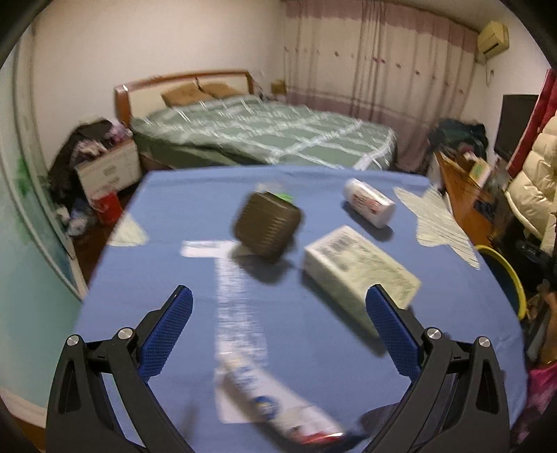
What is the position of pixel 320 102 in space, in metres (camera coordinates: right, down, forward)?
(0.658, -1.909, 2.744)

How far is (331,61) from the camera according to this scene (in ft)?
7.544

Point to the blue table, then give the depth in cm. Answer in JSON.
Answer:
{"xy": [174, 216], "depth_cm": 28.9}

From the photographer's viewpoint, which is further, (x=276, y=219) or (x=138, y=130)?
(x=138, y=130)

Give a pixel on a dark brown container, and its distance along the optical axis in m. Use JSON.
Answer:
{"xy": [268, 227], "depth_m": 0.224}

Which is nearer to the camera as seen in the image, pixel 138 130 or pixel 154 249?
pixel 154 249

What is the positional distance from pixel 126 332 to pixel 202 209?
25.9 cm

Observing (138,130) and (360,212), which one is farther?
(138,130)

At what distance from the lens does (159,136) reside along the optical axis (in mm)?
1291

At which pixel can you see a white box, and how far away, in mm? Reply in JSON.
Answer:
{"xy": [359, 268], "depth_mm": 202}

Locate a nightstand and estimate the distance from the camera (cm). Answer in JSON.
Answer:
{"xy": [104, 171], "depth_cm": 127.8}

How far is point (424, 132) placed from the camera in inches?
83.29

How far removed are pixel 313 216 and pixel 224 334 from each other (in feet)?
0.670

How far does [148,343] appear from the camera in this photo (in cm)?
6.1

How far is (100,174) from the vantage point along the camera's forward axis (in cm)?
125.1

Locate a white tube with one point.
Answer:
[275,404]

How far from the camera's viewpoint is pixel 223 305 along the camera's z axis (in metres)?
0.197

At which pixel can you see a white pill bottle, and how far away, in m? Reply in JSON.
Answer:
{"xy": [369, 207], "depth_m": 0.297}

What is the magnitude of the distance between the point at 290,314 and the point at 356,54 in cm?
329.9

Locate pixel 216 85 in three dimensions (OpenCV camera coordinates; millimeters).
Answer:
(-716, -1726, 2055)

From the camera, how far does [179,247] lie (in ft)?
0.817

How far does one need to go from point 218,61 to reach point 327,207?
279.9 cm

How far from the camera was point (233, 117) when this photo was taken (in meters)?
1.585
